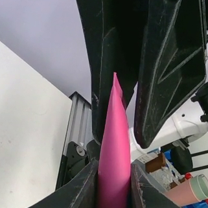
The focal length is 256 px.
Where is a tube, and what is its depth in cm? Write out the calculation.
Pixel: (114, 175)
Edge pixels: (97, 182), (129, 182)
Size in the image = 129 - 97 = 32 px
Real size ≈ 1.5 cm
Depth = focal length × real size / size in the image = 256 × 1.5 / 32 = 12.0 cm
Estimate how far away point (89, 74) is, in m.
0.771
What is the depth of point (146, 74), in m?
0.137
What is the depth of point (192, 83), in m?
0.172
